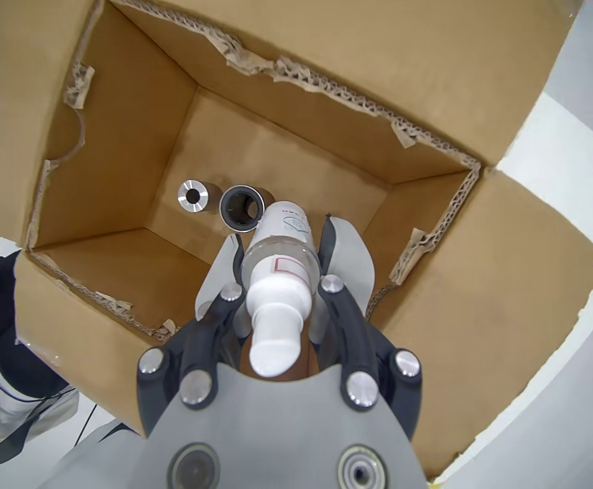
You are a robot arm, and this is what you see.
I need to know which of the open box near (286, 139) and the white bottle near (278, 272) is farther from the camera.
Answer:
the open box
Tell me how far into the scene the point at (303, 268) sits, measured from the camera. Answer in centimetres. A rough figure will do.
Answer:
about 9 cm
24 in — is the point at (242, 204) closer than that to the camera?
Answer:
yes
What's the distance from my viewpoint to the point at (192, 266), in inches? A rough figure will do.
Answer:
about 12 in
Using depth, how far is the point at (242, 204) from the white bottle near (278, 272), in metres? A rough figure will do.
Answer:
about 0.19 m
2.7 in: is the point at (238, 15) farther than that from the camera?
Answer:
yes
